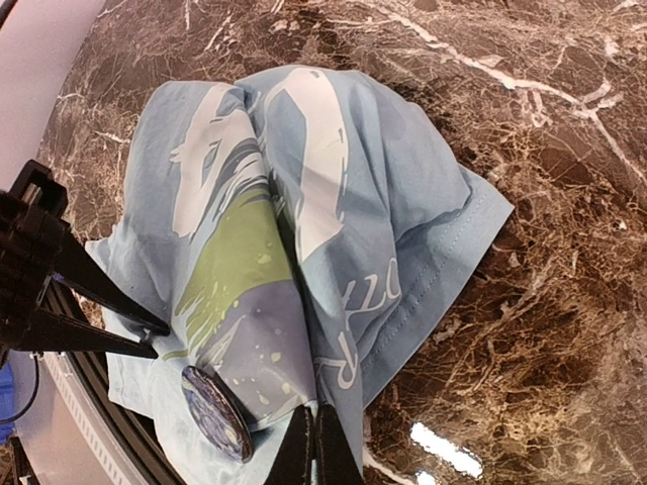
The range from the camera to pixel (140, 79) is 31.3cm.
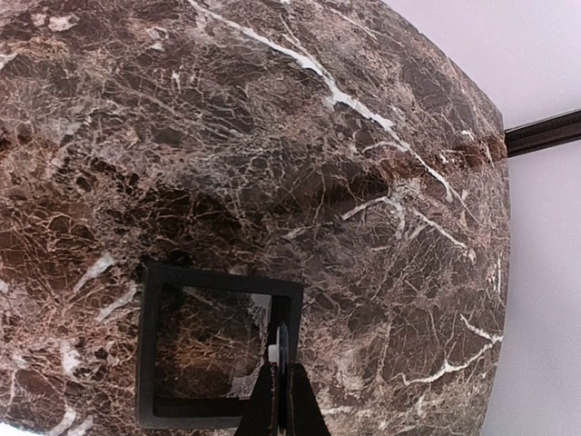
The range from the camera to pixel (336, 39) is 19.7cm.
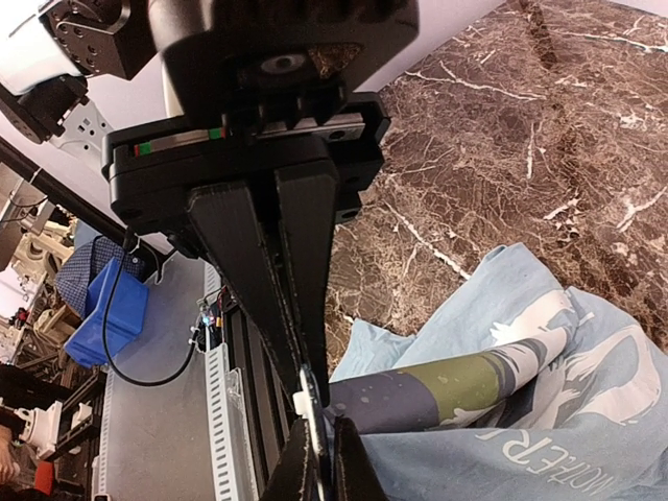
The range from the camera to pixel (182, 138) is 10.3cm.
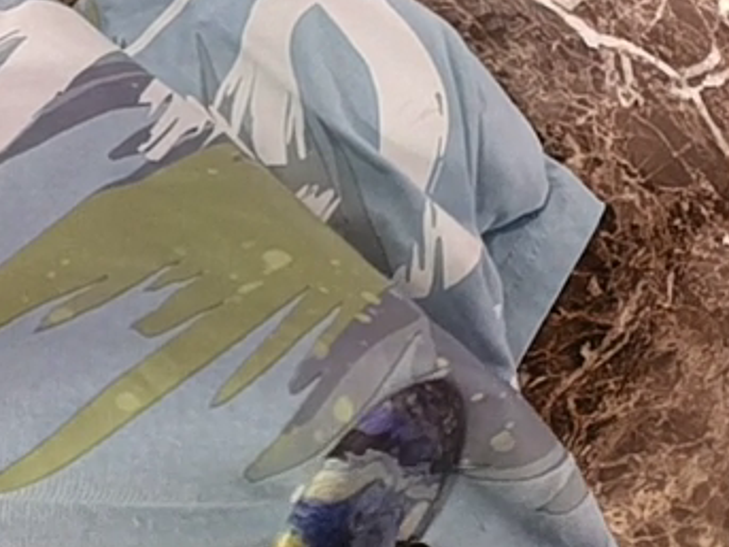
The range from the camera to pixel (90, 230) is 10.3cm.
